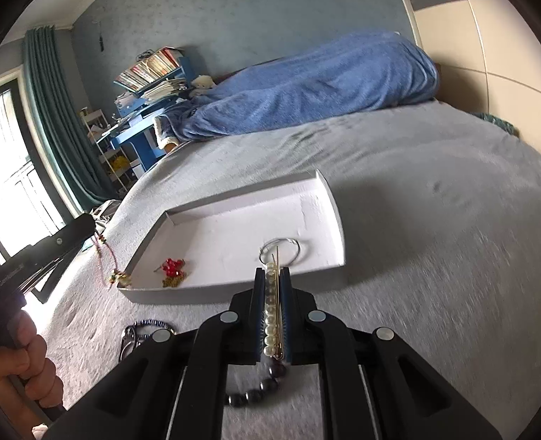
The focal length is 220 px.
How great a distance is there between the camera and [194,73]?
1.405 meters

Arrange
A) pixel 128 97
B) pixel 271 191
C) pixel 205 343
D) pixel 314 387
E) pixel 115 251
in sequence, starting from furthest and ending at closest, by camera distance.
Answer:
pixel 128 97 → pixel 115 251 → pixel 271 191 → pixel 314 387 → pixel 205 343

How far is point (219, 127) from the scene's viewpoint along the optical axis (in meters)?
0.932

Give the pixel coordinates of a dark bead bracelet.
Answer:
(259, 386)

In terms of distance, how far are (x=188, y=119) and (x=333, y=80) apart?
0.721 meters

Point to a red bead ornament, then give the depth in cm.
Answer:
[172, 266], 28.1 cm

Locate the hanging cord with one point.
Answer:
[104, 252]

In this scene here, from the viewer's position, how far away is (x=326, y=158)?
44.9cm

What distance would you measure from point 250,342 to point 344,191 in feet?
0.986

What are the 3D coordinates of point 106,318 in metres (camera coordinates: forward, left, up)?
(0.241, 0.256, -0.153)

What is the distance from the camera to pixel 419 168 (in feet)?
1.027

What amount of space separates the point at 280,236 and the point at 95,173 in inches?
84.57

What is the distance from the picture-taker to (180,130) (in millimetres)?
949

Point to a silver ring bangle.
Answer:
(280,251)

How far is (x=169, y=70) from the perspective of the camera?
1.249 m

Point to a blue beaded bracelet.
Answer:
(150, 324)

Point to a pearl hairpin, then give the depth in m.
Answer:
[271, 308], 0.102 m

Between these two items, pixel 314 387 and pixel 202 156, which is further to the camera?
pixel 202 156

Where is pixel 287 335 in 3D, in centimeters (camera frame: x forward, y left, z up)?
(7.2, -0.6, -4.2)

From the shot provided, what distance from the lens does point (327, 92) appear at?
77.6 centimetres

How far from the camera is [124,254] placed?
37.4 cm

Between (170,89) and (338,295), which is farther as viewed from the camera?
(170,89)

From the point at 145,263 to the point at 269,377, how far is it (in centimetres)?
26.3
